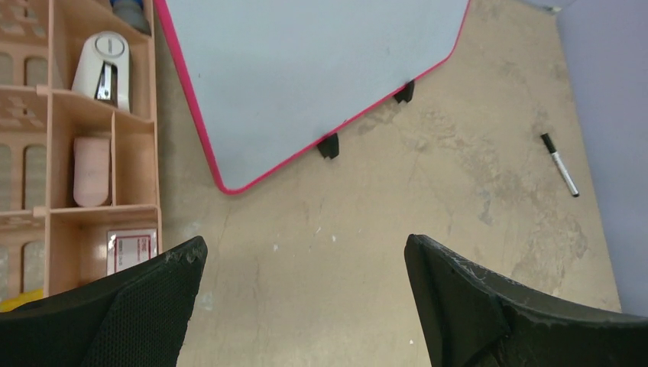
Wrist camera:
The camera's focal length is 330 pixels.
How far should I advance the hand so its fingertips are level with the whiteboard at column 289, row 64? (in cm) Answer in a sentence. In the gripper's forward direction, the gap from the tips to the whiteboard at column 289, row 64 measures 17.7 cm.
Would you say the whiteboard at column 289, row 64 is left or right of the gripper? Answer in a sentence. Relative to the end effector, the whiteboard at column 289, row 64 falls on the left.
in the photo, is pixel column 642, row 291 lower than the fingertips Yes.
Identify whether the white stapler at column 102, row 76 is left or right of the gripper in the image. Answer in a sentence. With respect to the fingers, the white stapler at column 102, row 76 is located on the left.
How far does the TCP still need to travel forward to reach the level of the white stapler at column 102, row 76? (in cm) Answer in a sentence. The forward offset of the white stapler at column 102, row 76 from the gripper's fingertips along the approach axis is 16.1 cm.
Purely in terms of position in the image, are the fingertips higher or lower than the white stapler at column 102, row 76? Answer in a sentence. In the image, the fingertips appear lower than the white stapler at column 102, row 76.
